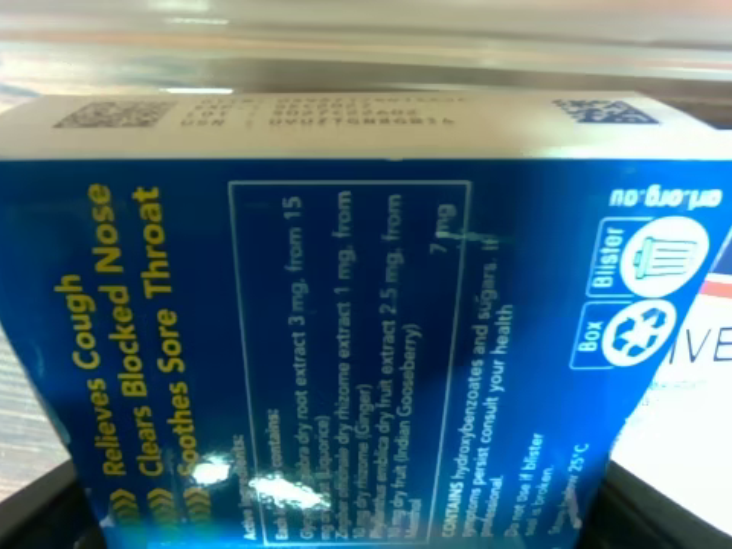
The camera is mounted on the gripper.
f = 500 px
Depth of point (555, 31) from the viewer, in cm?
11.9 cm
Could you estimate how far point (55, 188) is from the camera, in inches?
1.9 in
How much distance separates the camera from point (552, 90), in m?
0.124 m
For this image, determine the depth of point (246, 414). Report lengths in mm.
60 mm
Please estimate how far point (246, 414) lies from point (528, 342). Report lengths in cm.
3.5 cm
